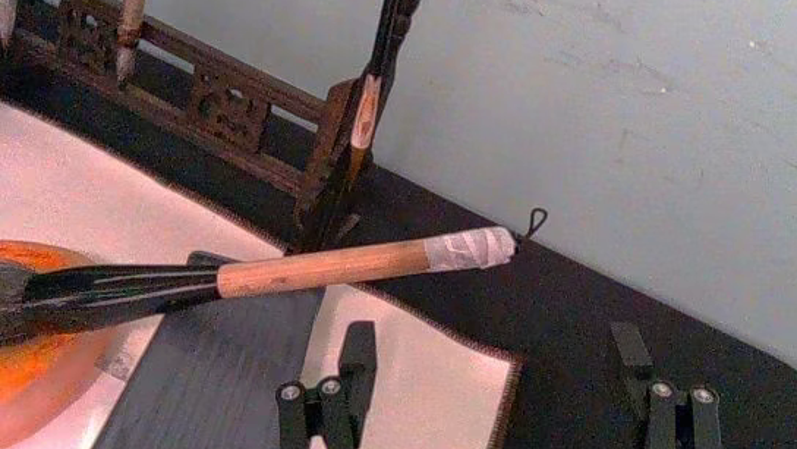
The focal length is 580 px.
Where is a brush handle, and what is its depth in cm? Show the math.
Location: (479, 248)
Edges: (217, 285), (514, 243)
Span in the image = sqrt((514 - 217)^2 + (285 - 243)^2) = 300 px
Real span: about 11.6 cm
Depth = focal length * real span / span in the image = 580 * 11.6 / 300 = 22.4 cm
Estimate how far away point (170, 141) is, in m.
0.404
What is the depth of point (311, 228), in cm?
31.0
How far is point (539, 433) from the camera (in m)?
0.306
